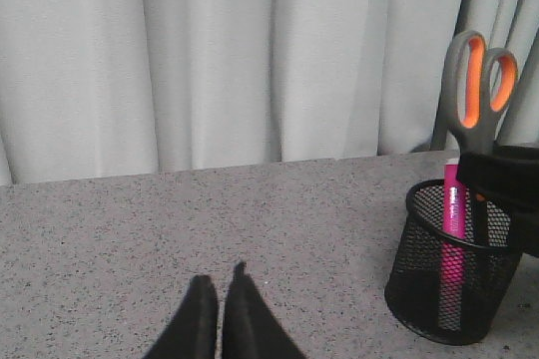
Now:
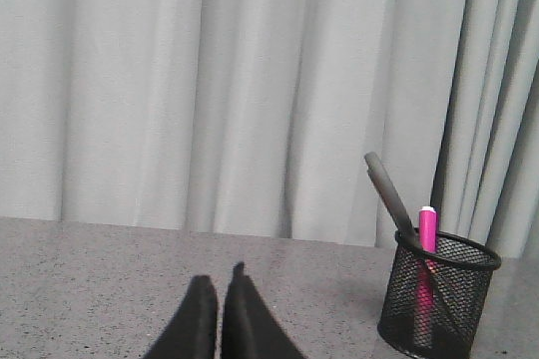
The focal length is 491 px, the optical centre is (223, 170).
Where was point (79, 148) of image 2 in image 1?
[12, 94]
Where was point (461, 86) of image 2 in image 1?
out of view
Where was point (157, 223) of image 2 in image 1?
[125, 170]
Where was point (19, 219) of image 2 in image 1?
out of view
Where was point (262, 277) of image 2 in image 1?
[251, 235]
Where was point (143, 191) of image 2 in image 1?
[100, 140]
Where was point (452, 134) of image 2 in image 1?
[471, 10]
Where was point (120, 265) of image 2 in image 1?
[83, 249]
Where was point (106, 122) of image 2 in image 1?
[37, 59]
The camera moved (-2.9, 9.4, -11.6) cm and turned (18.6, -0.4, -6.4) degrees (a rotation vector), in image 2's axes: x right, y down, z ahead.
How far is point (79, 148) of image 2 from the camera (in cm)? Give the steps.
Match in image 1: (12, 94)
Lens distortion: small
Corrected for the turn = (12, 94) rotated by (-18.6, 0.4, 6.4) degrees = (18, 232)
Parallax in y = 232 - 148 = 84 px
Pixels from centre = 232 - 170 = 62 px
Depth = (focal length × move down - pixels from centre × move ahead) / parallax = (491 × 9.4 - 62 × (-11.6)) / 84 = (4615.4 - (-719.2)) / 84 = 5334.6 / 84 = 63.5 cm
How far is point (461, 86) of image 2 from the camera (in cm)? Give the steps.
Match in image 1: out of view, so can't triangulate
Depth by eye ≈ 70.3 cm
